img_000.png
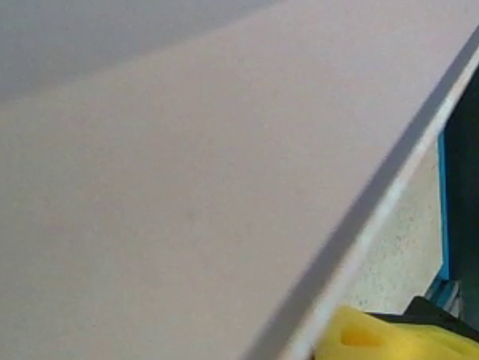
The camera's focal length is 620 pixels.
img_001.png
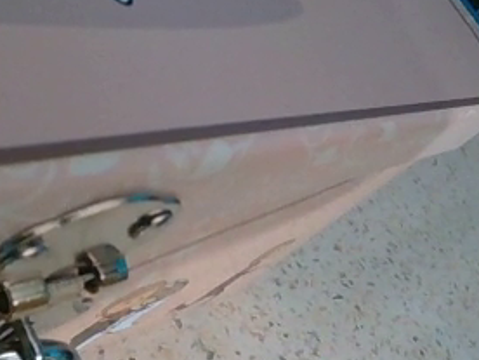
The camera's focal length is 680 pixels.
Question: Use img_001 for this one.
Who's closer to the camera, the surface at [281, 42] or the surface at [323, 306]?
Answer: surface at [281, 42]

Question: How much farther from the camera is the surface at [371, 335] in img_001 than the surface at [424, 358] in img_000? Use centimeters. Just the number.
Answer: 14.7

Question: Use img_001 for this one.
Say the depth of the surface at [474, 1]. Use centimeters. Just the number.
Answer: 62.5

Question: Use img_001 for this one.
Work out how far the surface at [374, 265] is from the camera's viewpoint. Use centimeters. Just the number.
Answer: 24.8

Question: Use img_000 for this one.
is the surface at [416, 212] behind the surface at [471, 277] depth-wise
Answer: no

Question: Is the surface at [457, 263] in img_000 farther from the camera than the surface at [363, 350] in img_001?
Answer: yes

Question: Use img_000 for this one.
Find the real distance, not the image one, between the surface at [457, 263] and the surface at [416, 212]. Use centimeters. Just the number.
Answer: 18.4

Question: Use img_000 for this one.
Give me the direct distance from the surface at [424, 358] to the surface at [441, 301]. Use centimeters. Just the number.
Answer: 63.2

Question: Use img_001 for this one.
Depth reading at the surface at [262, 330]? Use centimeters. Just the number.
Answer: 18.8

